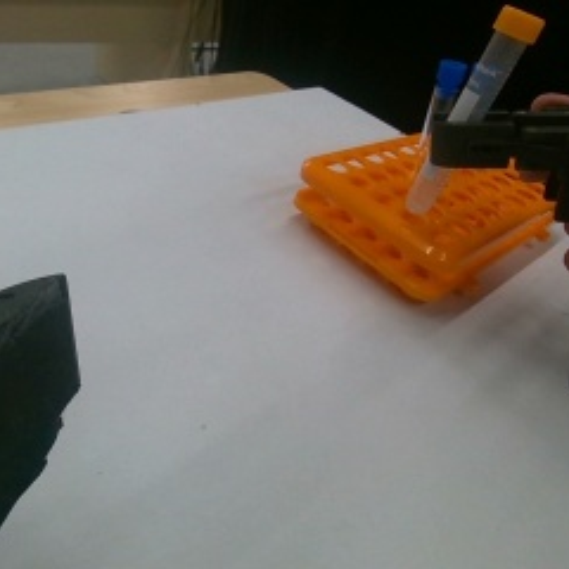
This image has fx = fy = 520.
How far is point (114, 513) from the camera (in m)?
0.192
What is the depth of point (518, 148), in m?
0.251
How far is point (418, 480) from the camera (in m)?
0.236
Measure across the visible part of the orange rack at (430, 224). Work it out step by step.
Actual size ~ 15.4 cm
Edge pixels: (301, 179), (507, 251)
Size in the image = sqrt((507 - 301)**2 + (251 - 179)**2) = 218 px
